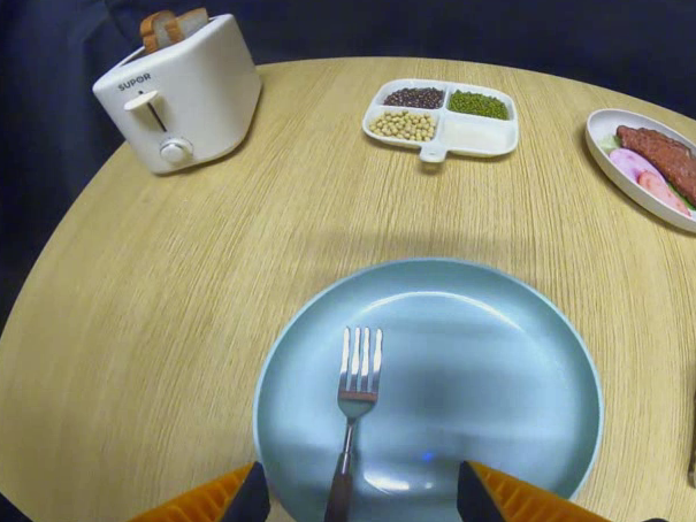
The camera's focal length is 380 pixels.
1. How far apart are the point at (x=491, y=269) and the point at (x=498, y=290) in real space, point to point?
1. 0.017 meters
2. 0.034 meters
1
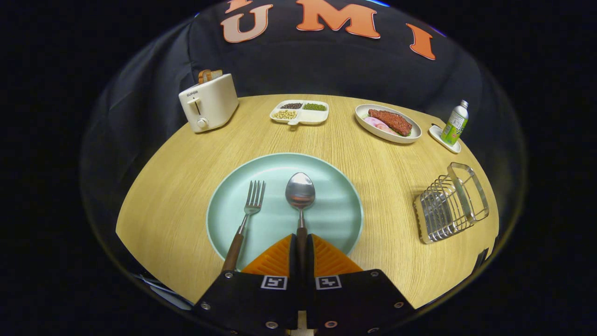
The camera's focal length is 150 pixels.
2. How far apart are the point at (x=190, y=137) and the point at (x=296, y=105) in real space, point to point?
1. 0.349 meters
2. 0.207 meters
1
